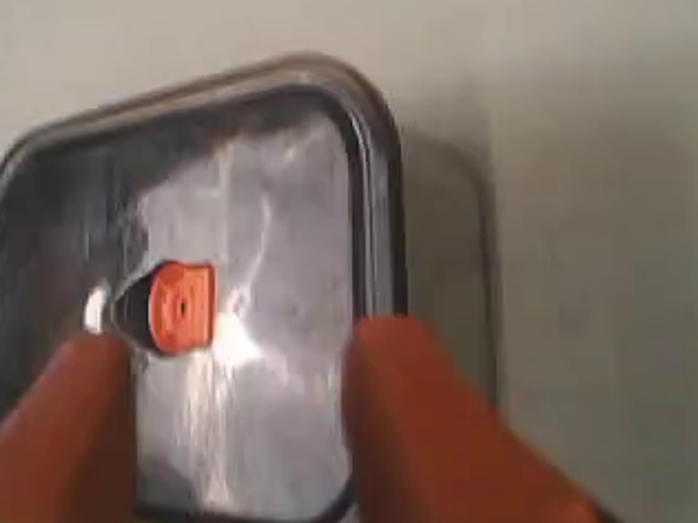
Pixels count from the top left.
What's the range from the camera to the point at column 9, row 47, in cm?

The point at column 9, row 47 sits about 62.5 centimetres away.

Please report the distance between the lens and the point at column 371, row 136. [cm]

Close to 32.9 centimetres.

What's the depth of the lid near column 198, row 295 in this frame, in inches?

That's 14.4 inches.

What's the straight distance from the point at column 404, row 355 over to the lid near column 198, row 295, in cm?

approx 26.2 centimetres

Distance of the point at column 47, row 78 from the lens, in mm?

About 595 millimetres from the camera.

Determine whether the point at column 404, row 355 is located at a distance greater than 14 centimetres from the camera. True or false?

False.

